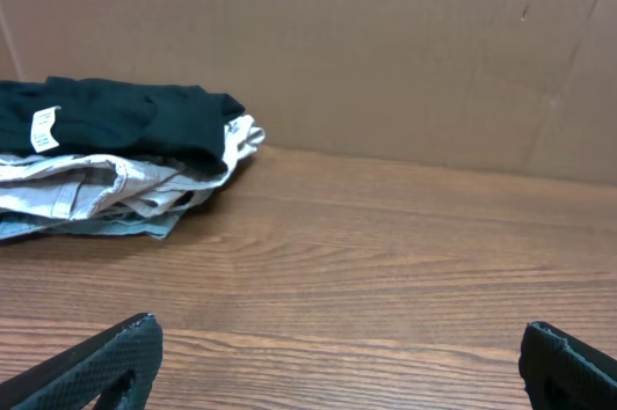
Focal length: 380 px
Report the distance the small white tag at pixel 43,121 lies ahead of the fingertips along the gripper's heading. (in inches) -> Approximately 9.0 in.
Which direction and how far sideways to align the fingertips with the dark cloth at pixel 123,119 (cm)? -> About 17.9 cm left, I think.
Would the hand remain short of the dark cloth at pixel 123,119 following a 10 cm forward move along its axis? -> yes
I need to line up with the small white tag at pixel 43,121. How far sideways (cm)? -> 24.3 cm left to line up with the small white tag at pixel 43,121.
